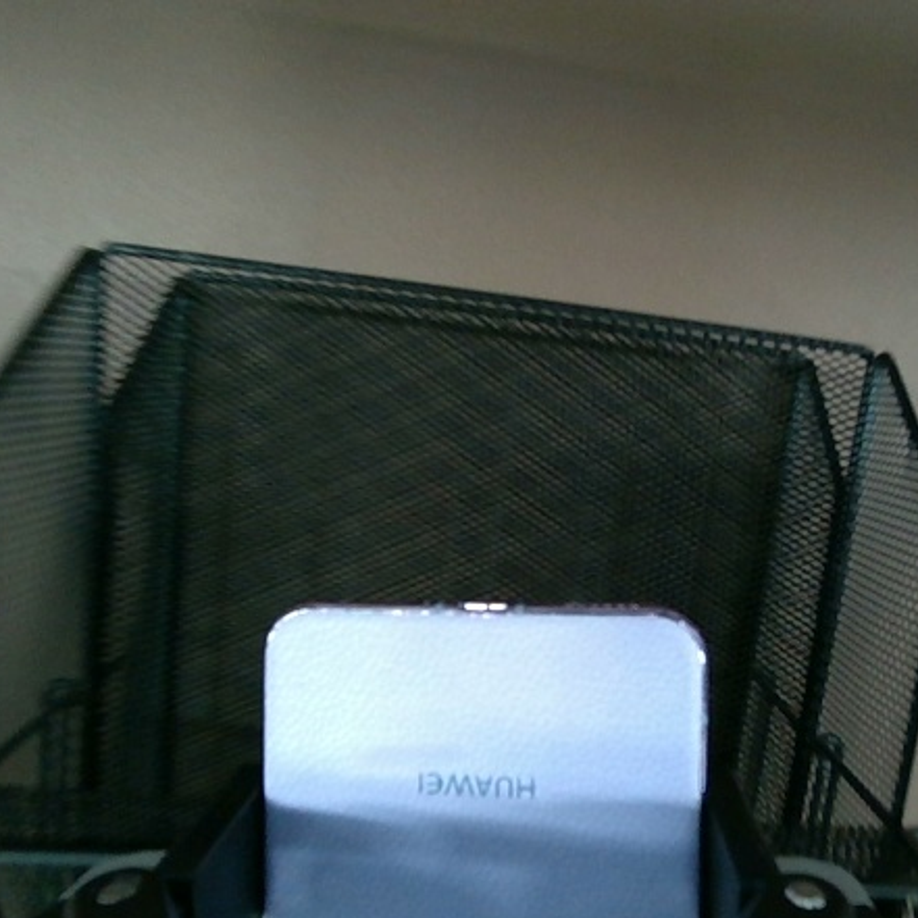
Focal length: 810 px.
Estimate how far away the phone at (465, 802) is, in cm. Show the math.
True size ≈ 7.6 cm
Edge pixels: (265, 802), (702, 802)
Apparent size = 702 - 265 = 437 px
Distance from the camera = focal length * true size / apparent size = 810 * 7.6 / 437 = 14.1 cm
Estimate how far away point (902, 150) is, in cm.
32.0
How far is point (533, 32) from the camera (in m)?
0.300
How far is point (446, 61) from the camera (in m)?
0.298
